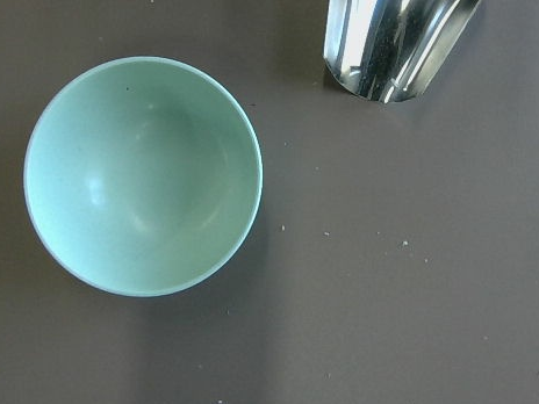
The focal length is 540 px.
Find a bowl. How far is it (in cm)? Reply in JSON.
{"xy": [143, 178], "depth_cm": 35.3}
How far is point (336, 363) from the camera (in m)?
0.352
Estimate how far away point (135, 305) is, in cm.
35.5
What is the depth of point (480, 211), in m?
0.352
